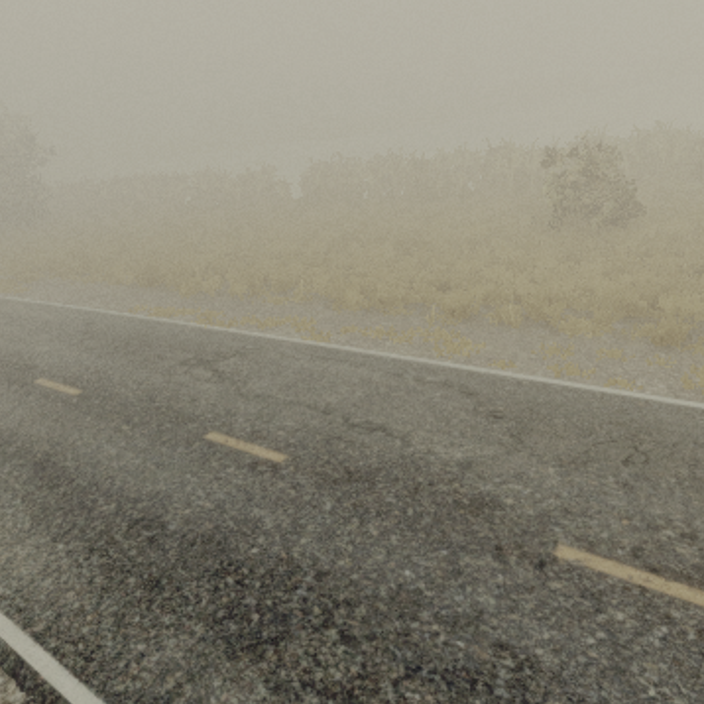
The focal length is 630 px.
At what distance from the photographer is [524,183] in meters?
21.9

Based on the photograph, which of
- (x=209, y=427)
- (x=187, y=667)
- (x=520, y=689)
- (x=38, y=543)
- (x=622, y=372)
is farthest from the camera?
(x=622, y=372)

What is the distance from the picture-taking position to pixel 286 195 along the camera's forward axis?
2760 centimetres

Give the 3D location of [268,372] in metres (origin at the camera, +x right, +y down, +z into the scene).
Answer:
(-1.51, 0.37, 10.97)

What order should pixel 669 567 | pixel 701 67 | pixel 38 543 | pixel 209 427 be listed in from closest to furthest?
pixel 669 567 < pixel 38 543 < pixel 209 427 < pixel 701 67

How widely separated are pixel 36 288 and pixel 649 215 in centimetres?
1850

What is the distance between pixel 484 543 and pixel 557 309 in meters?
6.29

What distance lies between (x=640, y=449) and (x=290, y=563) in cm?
430

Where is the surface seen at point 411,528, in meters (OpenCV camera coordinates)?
(0.60, 1.86, 6.73)

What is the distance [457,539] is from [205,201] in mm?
27418

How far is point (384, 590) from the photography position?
5.95 m

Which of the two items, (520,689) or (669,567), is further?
(669,567)

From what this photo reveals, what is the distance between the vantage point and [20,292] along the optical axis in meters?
19.9

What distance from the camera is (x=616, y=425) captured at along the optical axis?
8.30 m

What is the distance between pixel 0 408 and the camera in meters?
10.8

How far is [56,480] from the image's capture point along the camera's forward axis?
8.37 meters

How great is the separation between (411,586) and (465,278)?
403 inches

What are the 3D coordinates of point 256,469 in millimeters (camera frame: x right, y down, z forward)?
(-1267, 1525, 8074)

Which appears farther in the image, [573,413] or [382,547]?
[573,413]

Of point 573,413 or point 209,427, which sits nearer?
point 573,413

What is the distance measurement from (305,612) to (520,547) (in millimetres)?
2177

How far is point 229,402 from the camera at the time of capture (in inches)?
393

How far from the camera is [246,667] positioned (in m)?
5.32
